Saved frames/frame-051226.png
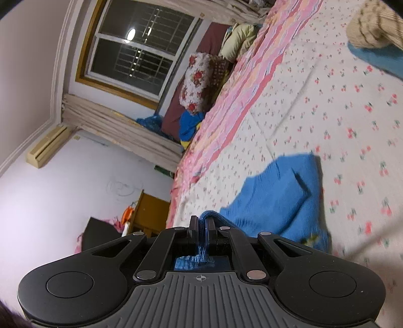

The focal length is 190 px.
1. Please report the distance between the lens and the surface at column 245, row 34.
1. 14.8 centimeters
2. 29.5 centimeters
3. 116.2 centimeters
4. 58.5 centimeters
3.
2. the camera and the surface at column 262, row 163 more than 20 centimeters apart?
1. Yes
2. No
1.
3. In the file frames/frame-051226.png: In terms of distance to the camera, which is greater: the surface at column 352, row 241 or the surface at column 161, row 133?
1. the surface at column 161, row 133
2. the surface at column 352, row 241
1.
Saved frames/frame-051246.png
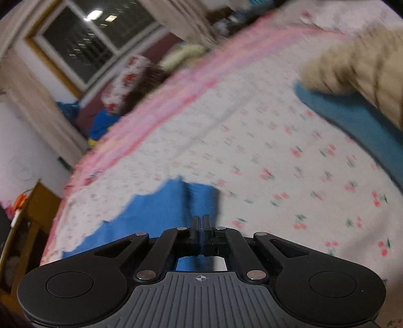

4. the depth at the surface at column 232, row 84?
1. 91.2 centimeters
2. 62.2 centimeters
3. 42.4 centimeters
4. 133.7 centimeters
3.
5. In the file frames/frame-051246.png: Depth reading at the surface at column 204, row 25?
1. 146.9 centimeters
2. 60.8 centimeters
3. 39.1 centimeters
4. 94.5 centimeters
1.
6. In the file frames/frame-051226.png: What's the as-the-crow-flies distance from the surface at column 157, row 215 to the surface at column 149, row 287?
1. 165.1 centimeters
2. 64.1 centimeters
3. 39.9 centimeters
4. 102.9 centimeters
1.
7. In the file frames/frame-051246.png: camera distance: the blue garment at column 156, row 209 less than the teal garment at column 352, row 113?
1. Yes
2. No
2.
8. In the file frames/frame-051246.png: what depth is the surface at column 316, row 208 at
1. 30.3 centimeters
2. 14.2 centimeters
2.
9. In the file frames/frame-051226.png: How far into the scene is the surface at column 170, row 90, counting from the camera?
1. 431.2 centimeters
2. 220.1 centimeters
2.
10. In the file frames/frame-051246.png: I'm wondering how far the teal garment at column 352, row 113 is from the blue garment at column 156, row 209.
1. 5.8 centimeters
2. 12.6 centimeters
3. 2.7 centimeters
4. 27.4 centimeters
4.
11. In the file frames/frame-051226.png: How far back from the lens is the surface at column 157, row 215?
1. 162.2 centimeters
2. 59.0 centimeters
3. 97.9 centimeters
1.
